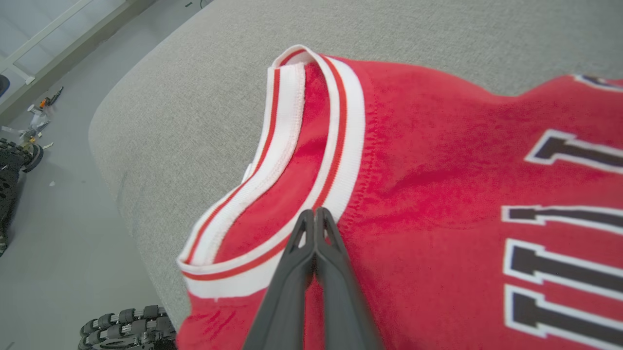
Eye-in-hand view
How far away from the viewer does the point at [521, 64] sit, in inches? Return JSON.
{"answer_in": 6.7}
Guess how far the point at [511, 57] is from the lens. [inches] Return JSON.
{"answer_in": 7.0}
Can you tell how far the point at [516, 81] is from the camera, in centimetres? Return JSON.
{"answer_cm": 16.5}
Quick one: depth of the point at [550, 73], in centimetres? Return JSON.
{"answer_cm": 15.9}
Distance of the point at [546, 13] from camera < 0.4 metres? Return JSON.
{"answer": true}
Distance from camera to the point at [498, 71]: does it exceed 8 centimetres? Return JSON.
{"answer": true}
